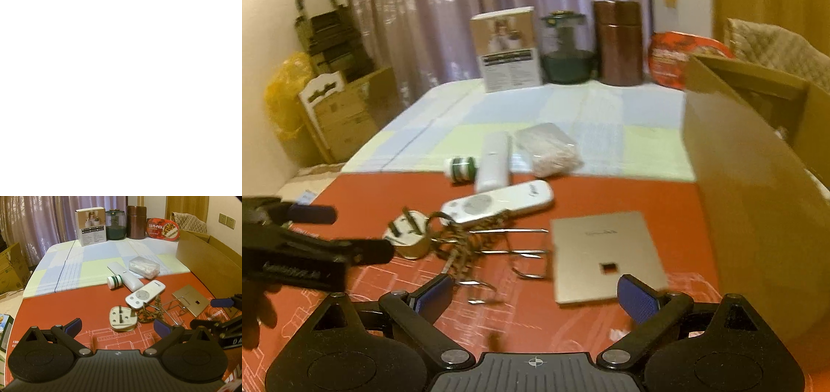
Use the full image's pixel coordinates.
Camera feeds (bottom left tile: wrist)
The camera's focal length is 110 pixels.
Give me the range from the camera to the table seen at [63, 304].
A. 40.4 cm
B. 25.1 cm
B. 25.1 cm
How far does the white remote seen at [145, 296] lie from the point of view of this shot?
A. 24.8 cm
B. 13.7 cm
A. 24.8 cm
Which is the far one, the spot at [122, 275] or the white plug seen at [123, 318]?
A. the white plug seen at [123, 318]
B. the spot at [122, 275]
B. the spot at [122, 275]
